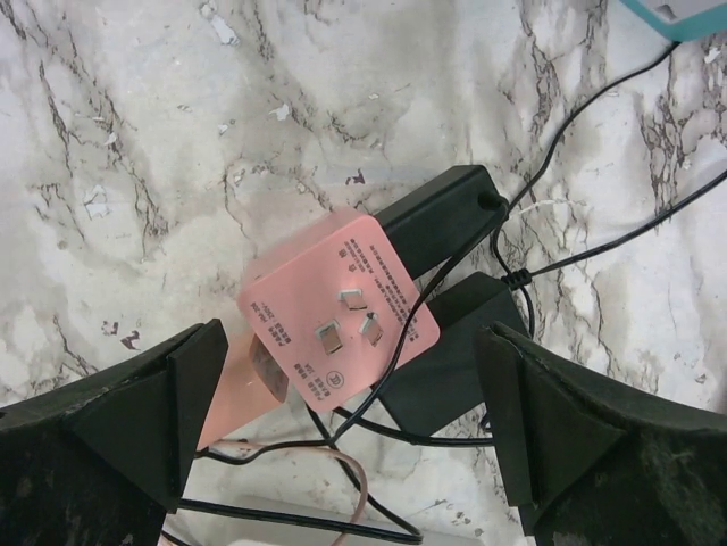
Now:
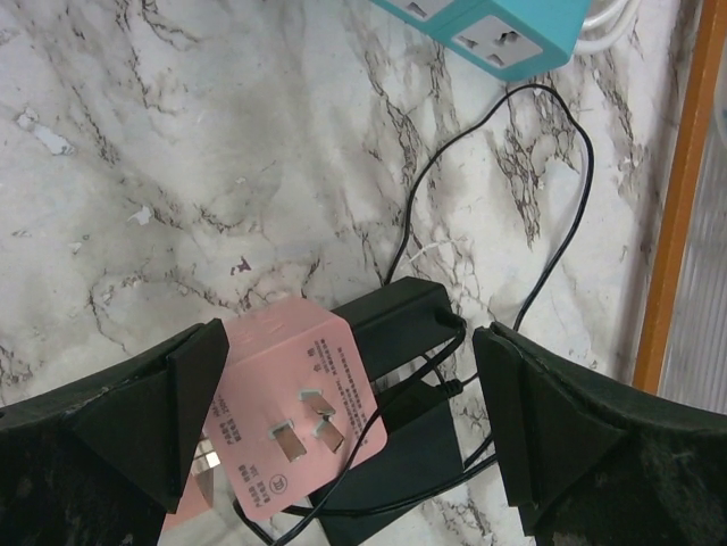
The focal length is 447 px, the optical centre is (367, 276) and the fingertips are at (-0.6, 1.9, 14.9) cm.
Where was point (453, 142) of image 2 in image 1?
[597, 99]
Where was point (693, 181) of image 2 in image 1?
out of view
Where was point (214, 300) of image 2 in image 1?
[325, 204]
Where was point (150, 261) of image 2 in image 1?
[279, 155]
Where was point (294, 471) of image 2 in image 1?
[348, 367]
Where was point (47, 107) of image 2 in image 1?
[225, 1]
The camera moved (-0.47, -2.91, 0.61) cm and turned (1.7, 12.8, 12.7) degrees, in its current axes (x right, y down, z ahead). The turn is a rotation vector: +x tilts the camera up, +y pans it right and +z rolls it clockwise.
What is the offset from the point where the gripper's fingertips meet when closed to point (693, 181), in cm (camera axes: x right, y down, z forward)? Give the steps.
In image 1: out of view, so can't triangulate
Depth: about 28.5 cm
Right of the camera: about 21.2 cm
Down from the camera: about -6.1 cm
Offset = (right, down, depth) - fingertips = (21.2, -6.1, 28.5) - (-0.6, 1.9, 14.9) = (21.8, -8.0, 13.6) cm
Between the fingers? no
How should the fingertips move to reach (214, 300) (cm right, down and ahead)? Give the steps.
In image 1: (325, 204)
Lens distortion: small
Corrected for the turn = (325, 204) rotated by (-1.7, -12.8, -12.7) degrees = (207, 237)
Parallax in y = 237 - 300 = -63 px
Pixels from centre = 237 - 276 = -39 px
Depth = (focal length * move down - pixels from centre * move ahead) / parallax = (447 * (-2.91) - (-39) * 0.61) / (-63) = (-1300.77 - (-23.79)) / (-63) = -1276.98 / (-63) = 20.3 cm
Right of the camera = (x - centre x) * depth / focal length = (214 - 367) * 20.3 / 447 = -6.9 cm
Down from the camera = (y - centre y) * depth / focal length = (300 - 276) * 20.3 / 447 = 1.1 cm
Offset = (right, down, depth) - fingertips = (-6.9, 1.1, 20.3) - (-0.6, 1.9, 14.9) = (-6.3, -0.8, 5.4) cm
Between the fingers? no
